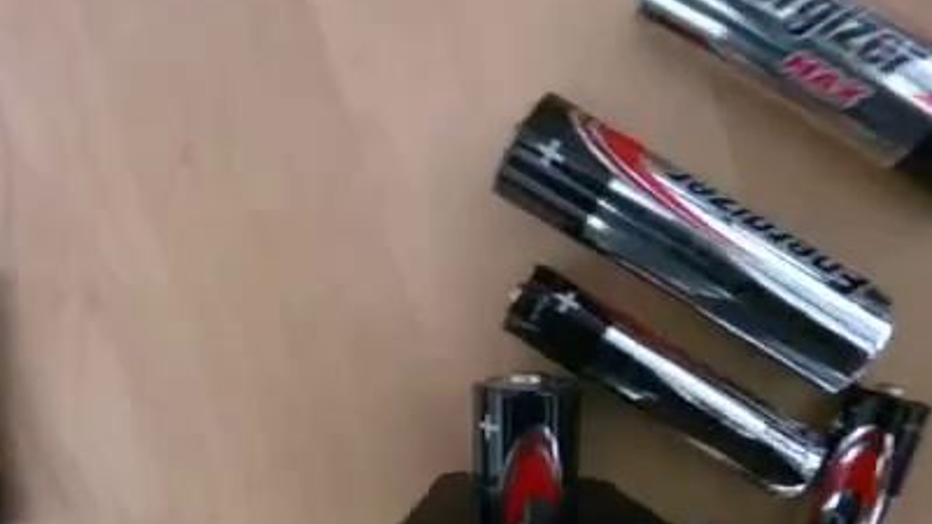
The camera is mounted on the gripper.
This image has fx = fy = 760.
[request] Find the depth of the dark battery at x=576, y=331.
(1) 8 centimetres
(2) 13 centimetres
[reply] 1
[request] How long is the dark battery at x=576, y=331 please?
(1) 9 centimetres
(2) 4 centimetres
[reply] 2
